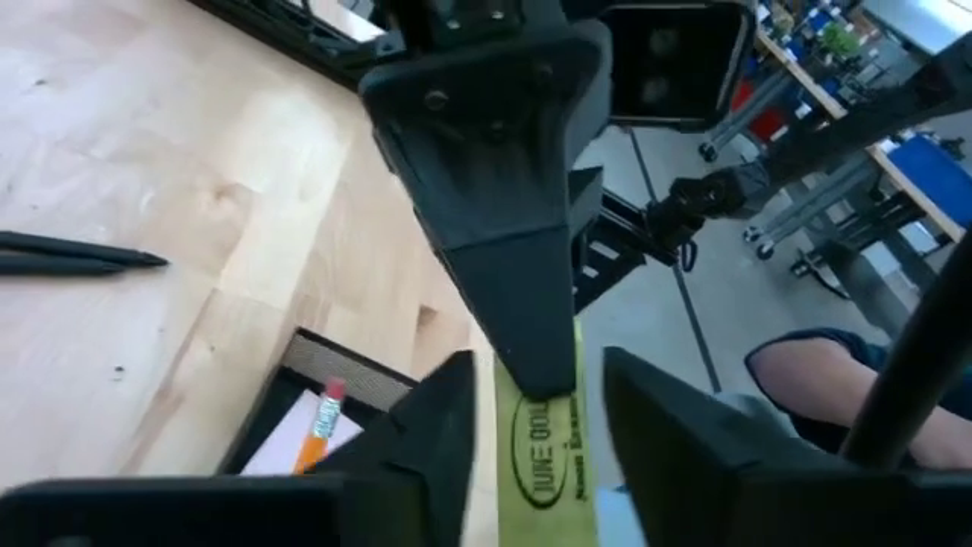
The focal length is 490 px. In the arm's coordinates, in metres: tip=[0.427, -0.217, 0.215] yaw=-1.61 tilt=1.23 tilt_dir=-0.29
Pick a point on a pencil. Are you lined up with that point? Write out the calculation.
Pencil: at (321, 426)
Where the gripper would land, going straight down: (535, 363)
Gap right in the picture ~ -0.021 m
Gap up in the picture ~ 0.018 m, ignoring height (the point only appears below the landing spot because of the viewpoint)
Picture right, in the arm's axes = (cos(yaw), sin(yaw)) = (cos(-1.61), sin(-1.61)) = (-0.039, -0.999)
Picture up, in the arm's axes = (-sin(yaw), cos(yaw)) = (0.999, -0.039)
Move = gap right * picture right + gap up * picture up = -0.021 * (-0.039, -0.999) + 0.018 * (0.999, -0.039) = (0.019, 0.020) m
Goal = tip + move = (0.427, -0.217) + (0.019, 0.020) = (0.446, -0.197) m
Length of the move = sqrt(0.019**2 + 0.020**2) = 0.028 m
Lined up (within 0.02 m)? 0.028 >= 0.02, so no
